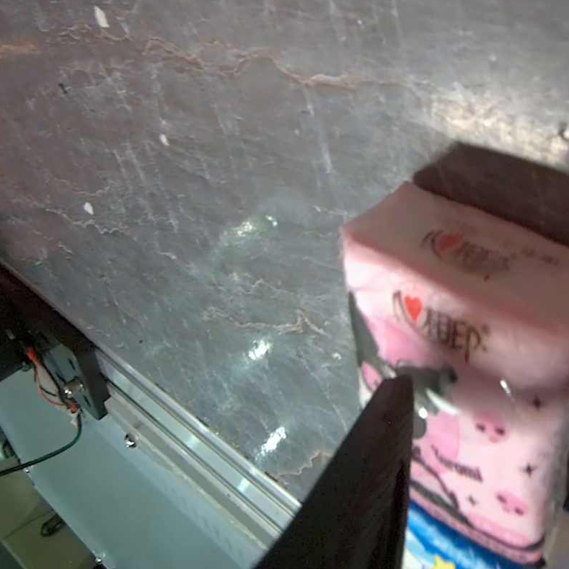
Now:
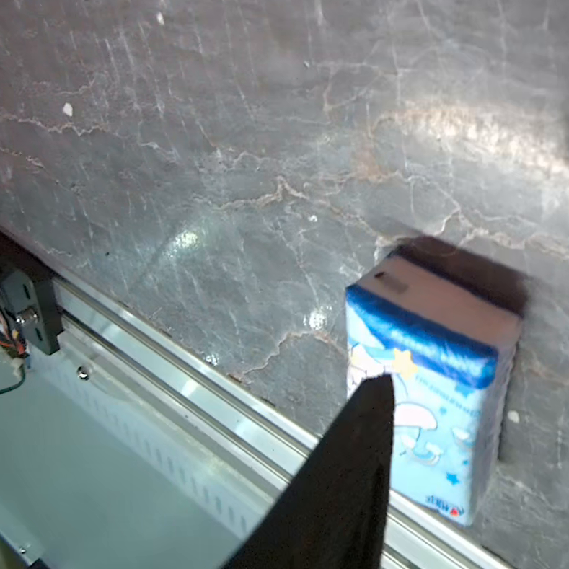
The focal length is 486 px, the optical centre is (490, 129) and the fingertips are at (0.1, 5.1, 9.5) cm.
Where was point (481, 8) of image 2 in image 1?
[514, 185]
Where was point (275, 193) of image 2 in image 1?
[295, 324]
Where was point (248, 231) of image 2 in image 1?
[272, 353]
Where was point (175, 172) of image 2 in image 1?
[195, 284]
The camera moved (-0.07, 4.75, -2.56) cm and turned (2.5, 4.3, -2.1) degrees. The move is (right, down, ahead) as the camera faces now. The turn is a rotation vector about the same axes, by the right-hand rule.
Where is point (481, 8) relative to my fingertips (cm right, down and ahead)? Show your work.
Same point in image 1: (514, 185)
Lens distortion: small
Corrected for the turn = (514, 185) rotated by (-2.5, -4.3, 2.1) degrees = (475, 207)
Disparity in y = 207 - 8 = 199 px
Pixels from centre = 207 - 129 = 78 px
Depth = (focal length · move down - pixels from centre · move ahead) / disparity = (486 · 4.75 - 78 · (-2.56)) / 199 = (2308.5 - (-199.68)) / 199 = 2508.18 / 199 = 12.6 cm
Right of the camera ≈ -0.2 cm
Down from the camera ≈ -2.9 cm
From the fingertips = (right, down, depth) - fingertips = (-0.2, -2.9, 12.6) - (0.1, 5.1, 9.5) = (-0.3, -8.0, 3.1) cm
If I closed now, would that point be between the fingertips? no
